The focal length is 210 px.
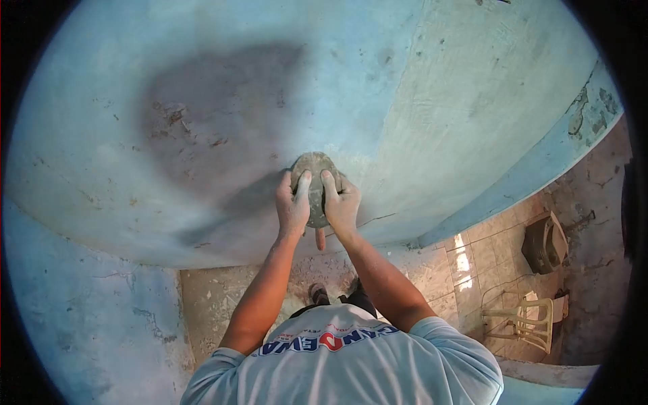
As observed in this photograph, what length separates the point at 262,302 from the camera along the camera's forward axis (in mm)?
375

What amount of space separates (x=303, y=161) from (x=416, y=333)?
384mm

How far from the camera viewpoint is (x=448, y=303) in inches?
51.52

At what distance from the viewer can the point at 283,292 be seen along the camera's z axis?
0.401m

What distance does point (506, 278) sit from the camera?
1296 mm

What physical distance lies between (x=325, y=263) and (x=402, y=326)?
1149 mm

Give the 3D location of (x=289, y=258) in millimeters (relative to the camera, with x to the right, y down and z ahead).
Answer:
(-66, 96, 406)

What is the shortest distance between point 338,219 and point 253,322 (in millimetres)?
272

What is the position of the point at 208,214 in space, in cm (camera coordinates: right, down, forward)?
(-36.4, 1.3, 59.1)

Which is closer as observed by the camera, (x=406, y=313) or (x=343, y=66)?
(x=343, y=66)

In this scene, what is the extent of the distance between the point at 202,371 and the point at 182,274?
1530 millimetres

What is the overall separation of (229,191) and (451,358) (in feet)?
1.819

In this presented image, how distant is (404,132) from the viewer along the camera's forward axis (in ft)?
1.242

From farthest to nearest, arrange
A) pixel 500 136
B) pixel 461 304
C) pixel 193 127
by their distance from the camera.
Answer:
pixel 461 304
pixel 500 136
pixel 193 127

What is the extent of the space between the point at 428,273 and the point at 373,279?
4.234ft

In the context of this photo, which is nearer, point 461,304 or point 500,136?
point 500,136

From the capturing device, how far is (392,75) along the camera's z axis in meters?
0.249

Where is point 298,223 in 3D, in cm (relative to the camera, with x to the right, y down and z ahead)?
(-4.6, 2.5, 40.6)

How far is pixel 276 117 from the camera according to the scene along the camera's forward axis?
301mm

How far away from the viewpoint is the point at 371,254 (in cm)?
40.9

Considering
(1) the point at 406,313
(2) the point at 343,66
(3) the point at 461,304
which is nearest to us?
(2) the point at 343,66

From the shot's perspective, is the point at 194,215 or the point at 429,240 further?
the point at 429,240

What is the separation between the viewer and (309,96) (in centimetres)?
27.7
